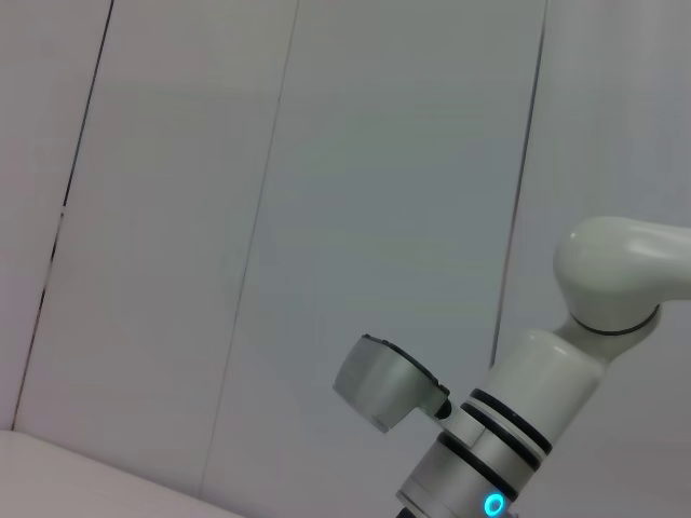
(1) Of point (585, 31) and point (73, 364), is the latter farther from the camera? True or false?
Solution: true
(2) What is the Euclidean distance between point (585, 31) and point (107, 155)? A rough figure will do. Tell me briefly.
Solution: Straight-line distance, point (585, 31) to point (107, 155): 0.79 m.
(3) Between point (539, 225) and point (540, 100), how far is it? A rough figure will do. Answer in a sentence.
Solution: Point (539, 225) lies at a distance from point (540, 100) of about 0.16 m.
(4) the depth at point (412, 196)? A rough figure will do. Answer in a sentence.
Solution: Point (412, 196) sits 0.90 m from the camera.
(5) Please determine how far apart point (412, 196) and point (470, 203) are. A rough figure will do. Answer in a sentence.
Solution: The actual distance between point (412, 196) and point (470, 203) is close to 0.08 m.
(6) Point (540, 100) or point (107, 155): which one is nearer the camera? Answer in a sentence.
Solution: Looking at point (540, 100) and point (107, 155), what sits nearer the lens is point (540, 100).
(7) If I'm looking through this camera, how far away is point (539, 225)? A rough figure will do. Answer in a sentence.
Solution: In camera coordinates, point (539, 225) has a depth of 0.82 m.
